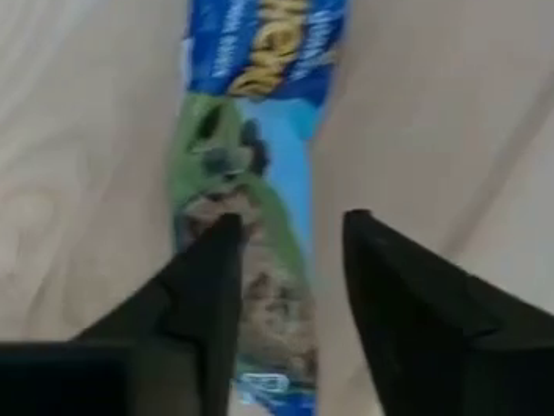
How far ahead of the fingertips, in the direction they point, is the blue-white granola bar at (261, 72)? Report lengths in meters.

0.009

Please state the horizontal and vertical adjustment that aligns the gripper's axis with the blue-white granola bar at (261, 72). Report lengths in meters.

left: 0.006, up: 0.032

